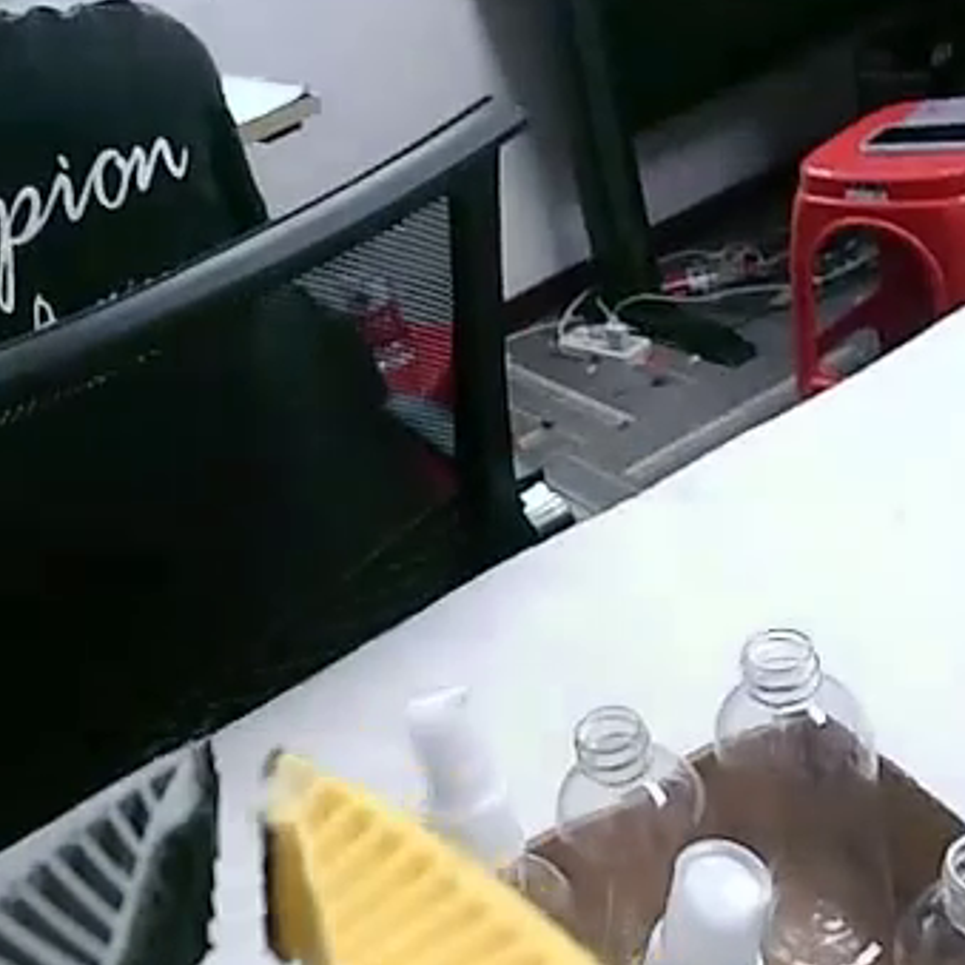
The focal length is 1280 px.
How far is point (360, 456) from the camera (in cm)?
72.7
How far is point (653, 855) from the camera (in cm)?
36.2
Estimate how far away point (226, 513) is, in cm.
67.8
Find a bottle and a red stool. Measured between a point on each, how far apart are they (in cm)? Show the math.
Bottle: pixel (798, 752), depth ≈ 34.4 cm
Red stool: pixel (912, 183), depth ≈ 157.5 cm
Gap in the image plane ≈ 75.5 cm
Depth gap = 157.5 - 34.4 = 123.1 cm
Distance = sqrt(gap in the image plane^2 + depth gap^2) = sqrt(75.5^2 + 123.1^2) = 144.4 cm
